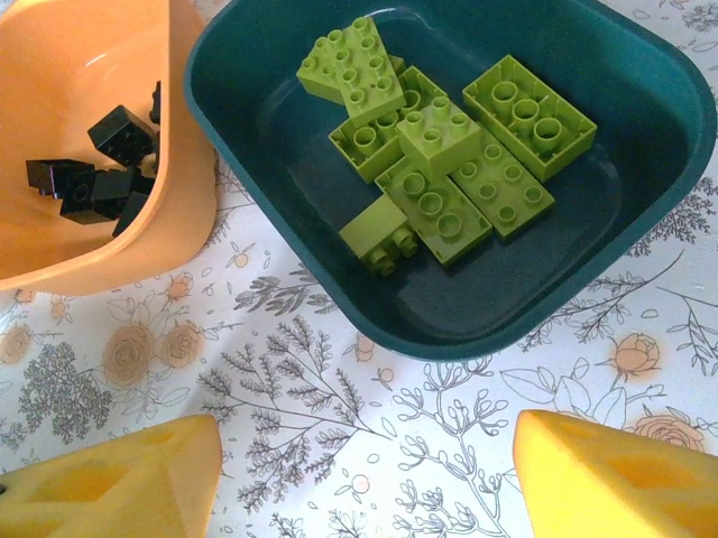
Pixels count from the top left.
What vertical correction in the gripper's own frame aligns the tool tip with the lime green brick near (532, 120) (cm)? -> Up: 4.7 cm.
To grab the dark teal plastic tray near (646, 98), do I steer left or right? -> Right.
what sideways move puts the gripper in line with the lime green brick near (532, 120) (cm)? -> Right: 8.6 cm.
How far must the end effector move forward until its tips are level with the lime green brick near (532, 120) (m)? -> Approx. 0.160 m.
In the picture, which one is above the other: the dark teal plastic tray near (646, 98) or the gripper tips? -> The dark teal plastic tray near (646, 98).
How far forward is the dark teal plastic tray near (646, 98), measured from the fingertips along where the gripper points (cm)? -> Approx. 12.5 cm.
